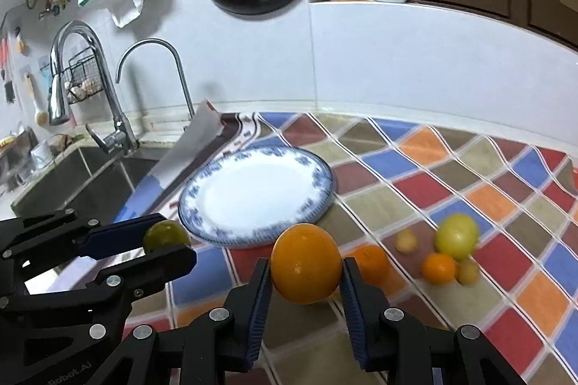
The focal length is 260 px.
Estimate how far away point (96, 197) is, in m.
0.439
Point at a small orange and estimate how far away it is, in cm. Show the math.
Position in the image: (305, 261)
Opposite edges: (292, 226), (317, 301)
Size in the image = sqrt((317 - 292)^2 + (301 - 226)^2) = 79 px
True size ≈ 3.5 cm
Distance from the camera = focal length * true size / size in the image = 260 * 3.5 / 79 = 11.5 cm
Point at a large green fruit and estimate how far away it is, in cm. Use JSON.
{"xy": [456, 238], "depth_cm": 22.5}
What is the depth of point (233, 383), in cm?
16.9
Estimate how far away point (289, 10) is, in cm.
36.9
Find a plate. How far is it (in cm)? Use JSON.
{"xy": [251, 194], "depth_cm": 36.0}
